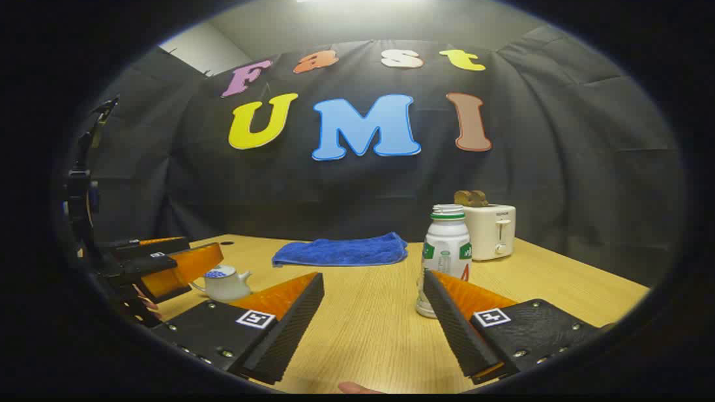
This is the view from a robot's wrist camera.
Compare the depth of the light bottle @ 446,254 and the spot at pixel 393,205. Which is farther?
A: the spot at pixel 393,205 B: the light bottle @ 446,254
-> A
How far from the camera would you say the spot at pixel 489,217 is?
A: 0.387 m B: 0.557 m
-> A
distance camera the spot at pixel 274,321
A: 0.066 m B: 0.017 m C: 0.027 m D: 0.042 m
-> A
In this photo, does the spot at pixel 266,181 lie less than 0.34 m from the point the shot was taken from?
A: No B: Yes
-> A
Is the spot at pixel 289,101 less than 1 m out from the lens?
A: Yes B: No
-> A
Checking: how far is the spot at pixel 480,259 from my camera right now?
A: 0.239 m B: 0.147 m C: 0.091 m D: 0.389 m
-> D
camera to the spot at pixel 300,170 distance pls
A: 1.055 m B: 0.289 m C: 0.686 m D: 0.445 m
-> C
